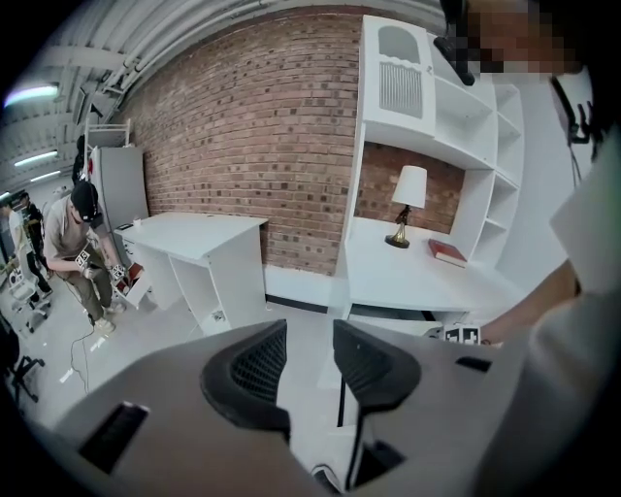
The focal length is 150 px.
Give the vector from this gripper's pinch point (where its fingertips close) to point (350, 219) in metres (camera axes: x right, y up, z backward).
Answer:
(0.166, 0.174, -0.507)

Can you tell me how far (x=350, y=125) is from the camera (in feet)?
2.25

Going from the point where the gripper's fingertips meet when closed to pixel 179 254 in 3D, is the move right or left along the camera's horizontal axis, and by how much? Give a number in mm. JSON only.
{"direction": "left", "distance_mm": 535}

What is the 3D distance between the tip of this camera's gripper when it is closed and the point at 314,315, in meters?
1.26

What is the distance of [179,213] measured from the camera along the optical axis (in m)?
1.13

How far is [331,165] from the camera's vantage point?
80.2cm

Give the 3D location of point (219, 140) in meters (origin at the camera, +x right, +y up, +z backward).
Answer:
(-0.658, 0.782, -0.827)

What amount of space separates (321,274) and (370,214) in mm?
561

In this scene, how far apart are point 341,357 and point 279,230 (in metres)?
0.99

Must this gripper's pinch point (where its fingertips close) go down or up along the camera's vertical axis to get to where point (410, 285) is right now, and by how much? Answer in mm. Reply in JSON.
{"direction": "down", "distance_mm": 61}

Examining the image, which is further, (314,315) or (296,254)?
(314,315)

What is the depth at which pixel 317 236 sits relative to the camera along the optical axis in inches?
39.39

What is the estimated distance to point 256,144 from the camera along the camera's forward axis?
0.81 m

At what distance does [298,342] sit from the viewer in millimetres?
1001

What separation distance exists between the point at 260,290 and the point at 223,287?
0.49 m

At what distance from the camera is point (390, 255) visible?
565 mm

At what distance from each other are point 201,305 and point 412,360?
1199mm

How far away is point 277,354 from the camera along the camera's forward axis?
9.5 centimetres

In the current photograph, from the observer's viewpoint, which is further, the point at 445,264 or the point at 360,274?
the point at 445,264

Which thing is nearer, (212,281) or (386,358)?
(386,358)

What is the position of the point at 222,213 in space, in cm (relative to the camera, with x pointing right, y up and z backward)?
(-69.9, 27.6, -105.7)

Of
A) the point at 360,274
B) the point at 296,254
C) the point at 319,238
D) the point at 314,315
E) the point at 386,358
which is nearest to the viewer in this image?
the point at 386,358

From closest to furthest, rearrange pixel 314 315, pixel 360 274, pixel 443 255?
pixel 360 274, pixel 443 255, pixel 314 315

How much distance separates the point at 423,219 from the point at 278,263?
1.09m

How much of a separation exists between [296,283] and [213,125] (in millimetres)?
1402

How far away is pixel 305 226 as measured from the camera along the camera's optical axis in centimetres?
98.9

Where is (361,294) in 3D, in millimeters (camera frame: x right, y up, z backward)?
(126, -116, -343)
